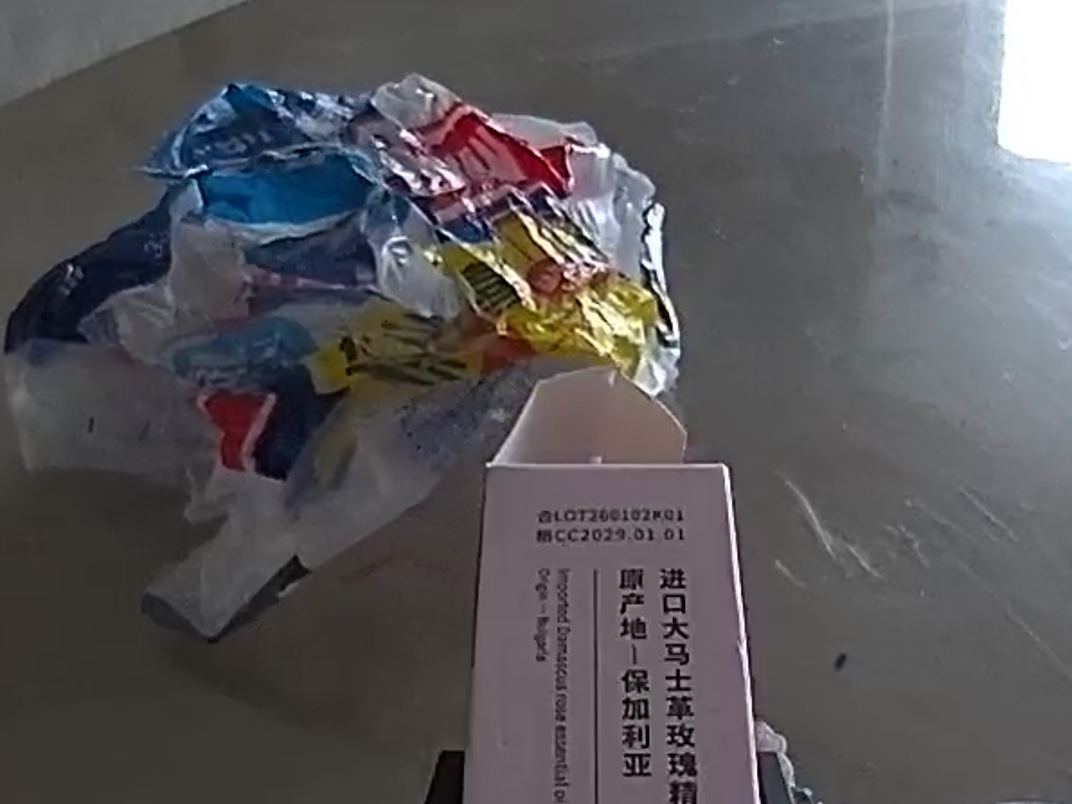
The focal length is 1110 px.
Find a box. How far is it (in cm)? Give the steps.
Pixel: (617, 743)
Edge pixels: (469, 723), (753, 732)
Size in the image = sqrt((753 - 469)^2 + (732 - 723)^2) = 284 px
Physical size ≈ 2.6 cm
Depth = focal length * physical size / size in the image = 1110 * 2.6 / 284 = 10.2 cm
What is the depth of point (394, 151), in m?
0.202
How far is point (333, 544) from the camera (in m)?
0.195
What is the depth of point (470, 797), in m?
0.096
